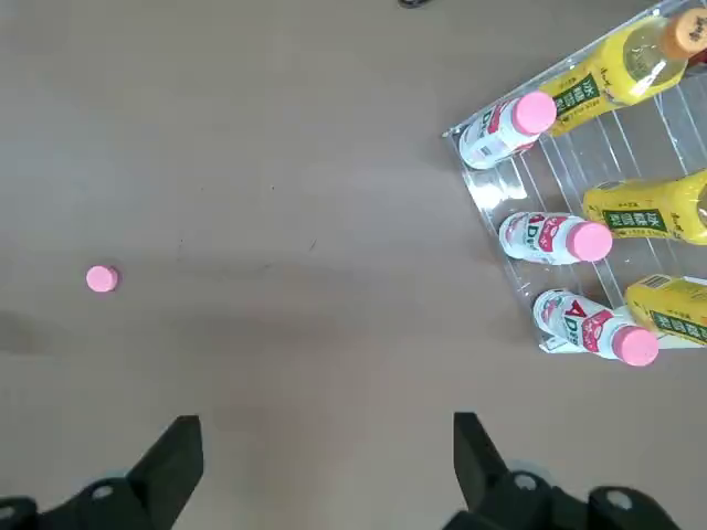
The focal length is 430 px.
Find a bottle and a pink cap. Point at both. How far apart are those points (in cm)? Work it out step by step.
Bottle: pixel (566, 315), depth: about 52.6 cm
Pink cap: pixel (534, 115), depth: about 40.2 cm
Difference across the image: about 22.3 cm
Depth difference = 52.6 - 40.2 = 12.4 cm
Distance = sqrt(difference across the image^2 + depth difference^2) = sqrt(22.3^2 + 12.4^2) = 25.5 cm
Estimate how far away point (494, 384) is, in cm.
64.0
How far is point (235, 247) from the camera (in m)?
0.620
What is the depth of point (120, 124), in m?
0.602
